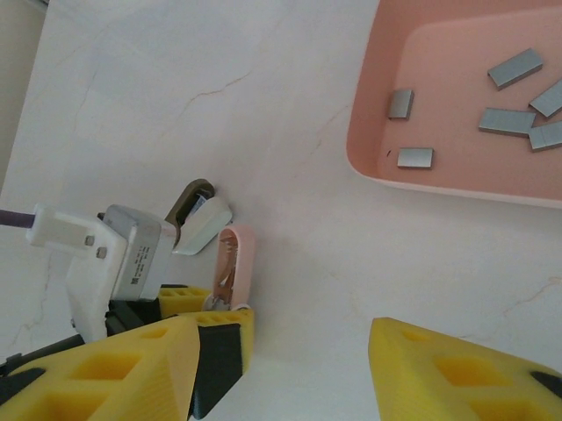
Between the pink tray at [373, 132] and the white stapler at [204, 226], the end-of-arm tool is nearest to the pink tray.
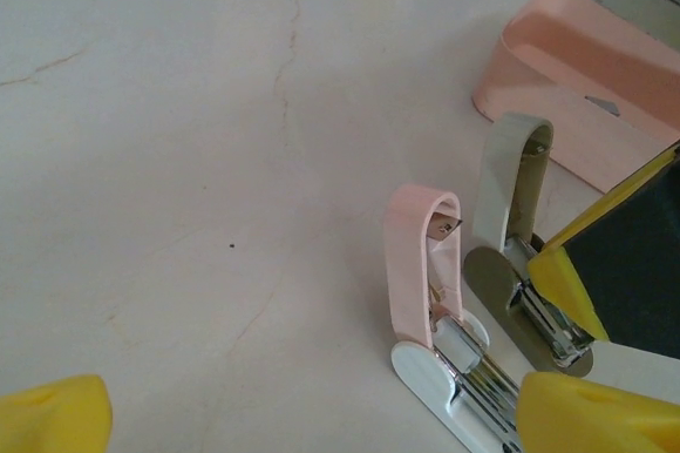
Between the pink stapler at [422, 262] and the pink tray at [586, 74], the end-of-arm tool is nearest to the pink stapler.
